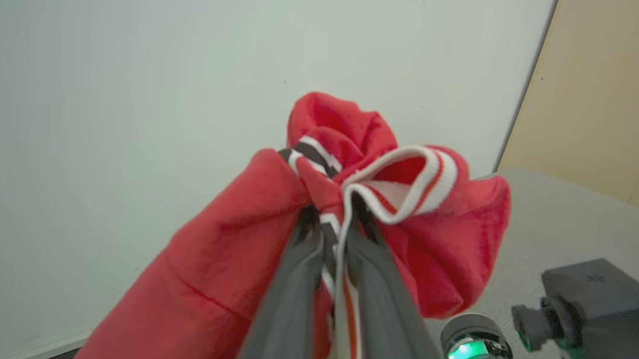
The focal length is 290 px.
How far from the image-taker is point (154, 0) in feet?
1.557

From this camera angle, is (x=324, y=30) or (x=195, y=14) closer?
(x=195, y=14)

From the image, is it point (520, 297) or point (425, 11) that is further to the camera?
point (425, 11)

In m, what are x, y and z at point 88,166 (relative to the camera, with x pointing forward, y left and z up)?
(0.506, 0.400, 0.022)

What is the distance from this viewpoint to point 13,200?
45.8 centimetres

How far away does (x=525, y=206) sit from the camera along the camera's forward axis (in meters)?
0.757

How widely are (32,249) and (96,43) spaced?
1.212 ft

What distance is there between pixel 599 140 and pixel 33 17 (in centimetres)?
159.2

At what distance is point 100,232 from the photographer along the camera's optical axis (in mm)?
554

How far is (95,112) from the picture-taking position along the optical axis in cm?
48.5

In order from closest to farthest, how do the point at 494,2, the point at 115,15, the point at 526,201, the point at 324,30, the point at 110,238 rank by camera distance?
the point at 115,15 → the point at 110,238 → the point at 324,30 → the point at 526,201 → the point at 494,2

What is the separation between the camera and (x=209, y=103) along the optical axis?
58.9cm

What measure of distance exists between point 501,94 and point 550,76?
0.229 metres

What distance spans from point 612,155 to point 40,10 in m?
1.604

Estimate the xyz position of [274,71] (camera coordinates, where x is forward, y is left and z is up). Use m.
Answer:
(0.644, 0.100, 0.239)

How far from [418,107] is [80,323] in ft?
3.528

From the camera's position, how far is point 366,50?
77.4 centimetres

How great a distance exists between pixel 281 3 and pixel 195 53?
208mm

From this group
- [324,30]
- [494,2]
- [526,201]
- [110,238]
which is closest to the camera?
[110,238]

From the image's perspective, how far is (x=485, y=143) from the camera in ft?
4.634

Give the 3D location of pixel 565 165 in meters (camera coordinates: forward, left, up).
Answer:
(1.131, -0.998, 0.056)

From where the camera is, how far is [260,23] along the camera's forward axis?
58.9 centimetres

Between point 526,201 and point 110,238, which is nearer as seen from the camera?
point 110,238
